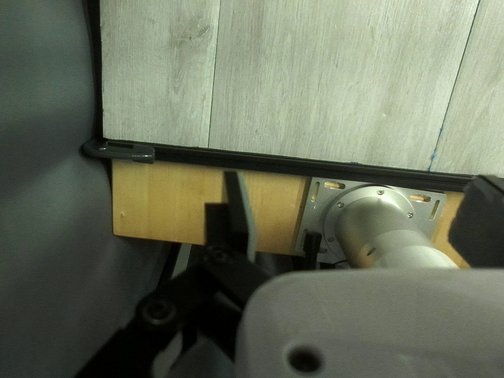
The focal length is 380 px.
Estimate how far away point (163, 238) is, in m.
0.606
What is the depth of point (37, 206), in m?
0.412
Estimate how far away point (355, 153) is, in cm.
52.2
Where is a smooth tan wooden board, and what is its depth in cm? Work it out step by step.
Pixel: (337, 67)
Opposite edges: (215, 65), (452, 84)
Apparent span = √((452 − 215)² + (84 − 65)²) = 238 px
Actual span ≈ 30.3 cm
Distance from the camera = focal length × actual span ÷ apparent span = 380 × 30.3 ÷ 238 = 48.4 cm
